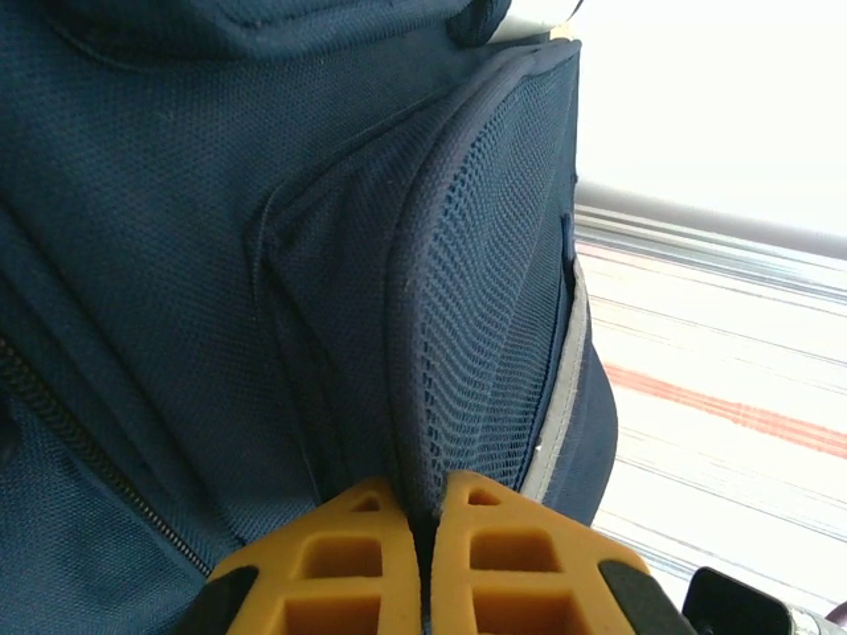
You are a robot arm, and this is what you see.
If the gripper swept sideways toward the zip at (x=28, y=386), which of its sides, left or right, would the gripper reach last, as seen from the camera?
left
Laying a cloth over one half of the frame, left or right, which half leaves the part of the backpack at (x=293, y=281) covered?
left
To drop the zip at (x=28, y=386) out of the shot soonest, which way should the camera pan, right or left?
right
